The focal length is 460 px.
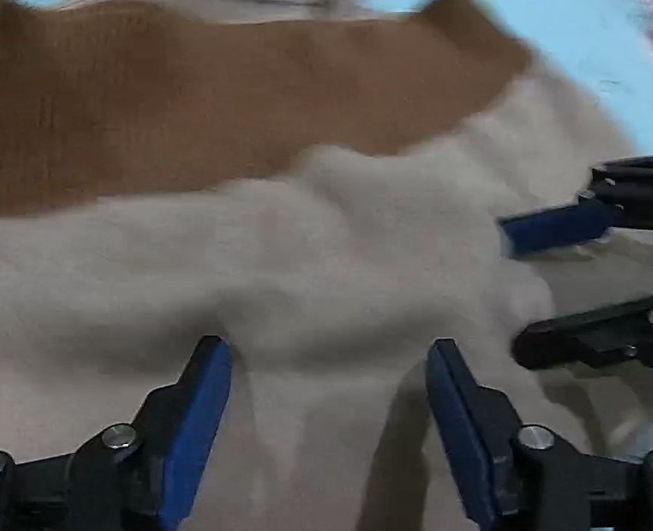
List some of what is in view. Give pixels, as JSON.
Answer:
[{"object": "brown band", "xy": [186, 107]}, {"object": "sweater", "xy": [111, 324]}]

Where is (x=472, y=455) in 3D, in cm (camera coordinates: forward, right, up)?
(7.9, 2.7, -3.6)

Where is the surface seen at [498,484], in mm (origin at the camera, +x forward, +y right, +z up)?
(69, 29, -38)

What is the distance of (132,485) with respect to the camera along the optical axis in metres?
0.07

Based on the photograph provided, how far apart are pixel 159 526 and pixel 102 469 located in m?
0.01

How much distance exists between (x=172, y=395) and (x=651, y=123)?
1.775ft

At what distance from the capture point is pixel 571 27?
41.8cm

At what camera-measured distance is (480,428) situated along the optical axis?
82mm

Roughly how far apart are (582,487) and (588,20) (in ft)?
1.95

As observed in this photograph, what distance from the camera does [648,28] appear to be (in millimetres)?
658

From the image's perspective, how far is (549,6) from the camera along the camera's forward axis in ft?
1.36

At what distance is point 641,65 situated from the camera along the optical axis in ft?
1.60

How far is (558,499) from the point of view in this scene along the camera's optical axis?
0.199 ft

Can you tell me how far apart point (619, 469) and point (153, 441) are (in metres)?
0.09

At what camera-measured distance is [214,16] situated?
0.670ft
